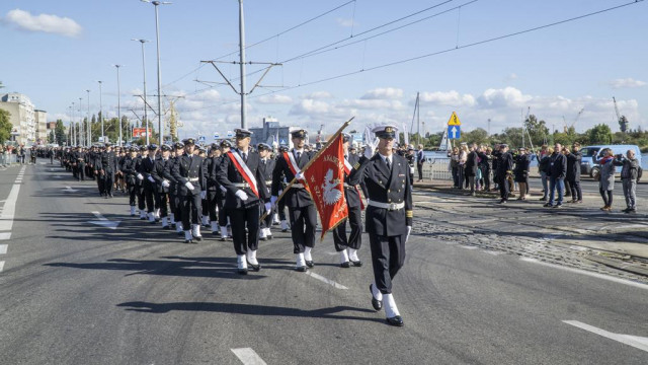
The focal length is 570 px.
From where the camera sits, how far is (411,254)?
9.98 metres

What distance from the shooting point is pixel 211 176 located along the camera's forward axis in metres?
10.8

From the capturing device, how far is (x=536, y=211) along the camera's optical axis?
16.7m

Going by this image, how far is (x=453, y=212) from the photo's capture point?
1678 cm

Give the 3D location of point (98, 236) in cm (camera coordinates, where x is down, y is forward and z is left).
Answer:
(119, 1246, 493)

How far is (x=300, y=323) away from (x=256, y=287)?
5.86ft

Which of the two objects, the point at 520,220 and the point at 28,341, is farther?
the point at 520,220

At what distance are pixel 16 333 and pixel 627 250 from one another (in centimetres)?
981

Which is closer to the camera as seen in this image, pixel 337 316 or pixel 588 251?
pixel 337 316

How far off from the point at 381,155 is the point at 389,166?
0.16 metres

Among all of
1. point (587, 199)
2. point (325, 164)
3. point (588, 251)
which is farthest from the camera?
point (587, 199)

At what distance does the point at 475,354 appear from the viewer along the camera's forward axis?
505 centimetres

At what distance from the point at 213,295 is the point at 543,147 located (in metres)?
15.5

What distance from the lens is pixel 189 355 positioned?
5.04 meters

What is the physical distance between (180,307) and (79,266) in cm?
342

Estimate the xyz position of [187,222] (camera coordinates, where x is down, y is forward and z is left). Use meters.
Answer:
(0.81, 11.52, 2.76)

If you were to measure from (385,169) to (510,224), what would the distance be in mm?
8722

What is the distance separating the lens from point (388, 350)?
5188 mm

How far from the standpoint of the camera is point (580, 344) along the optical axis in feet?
17.6

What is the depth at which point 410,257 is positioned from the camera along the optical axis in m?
9.79

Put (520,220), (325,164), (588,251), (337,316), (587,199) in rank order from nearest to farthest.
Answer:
(337,316), (325,164), (588,251), (520,220), (587,199)

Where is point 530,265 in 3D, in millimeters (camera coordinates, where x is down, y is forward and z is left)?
(1325, 9141, -3308)
